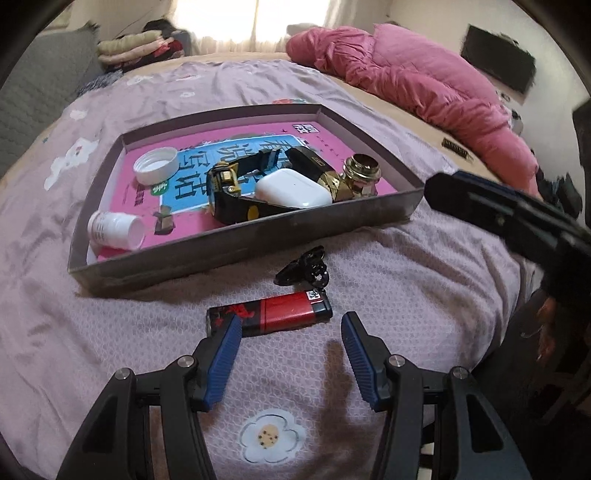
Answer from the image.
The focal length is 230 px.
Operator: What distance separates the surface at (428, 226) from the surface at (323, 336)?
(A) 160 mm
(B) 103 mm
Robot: A
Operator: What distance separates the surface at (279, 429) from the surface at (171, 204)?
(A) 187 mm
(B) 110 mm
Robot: A
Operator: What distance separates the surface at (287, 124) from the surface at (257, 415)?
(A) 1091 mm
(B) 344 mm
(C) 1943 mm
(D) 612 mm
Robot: B
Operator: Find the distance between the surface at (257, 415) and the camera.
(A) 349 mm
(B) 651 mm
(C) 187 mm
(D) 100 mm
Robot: D
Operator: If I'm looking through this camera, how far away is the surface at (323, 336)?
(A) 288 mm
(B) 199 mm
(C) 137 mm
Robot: C
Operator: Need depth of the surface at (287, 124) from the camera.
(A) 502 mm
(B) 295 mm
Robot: B
